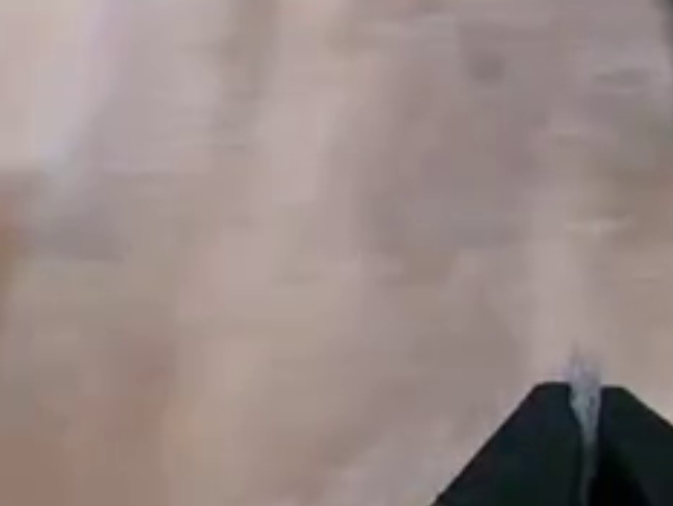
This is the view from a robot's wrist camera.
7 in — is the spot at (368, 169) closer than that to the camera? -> No.
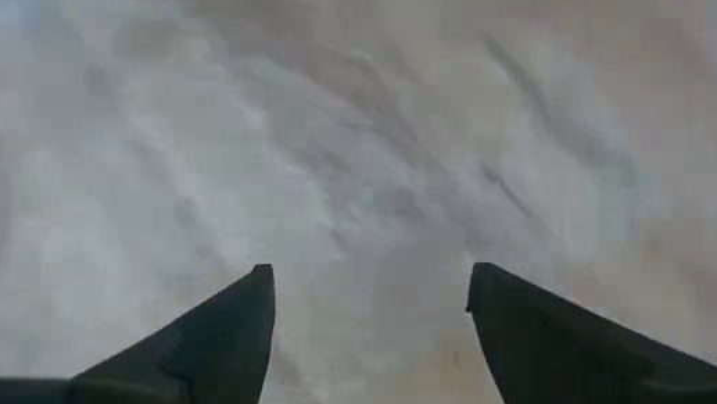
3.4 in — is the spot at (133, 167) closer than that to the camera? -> No.
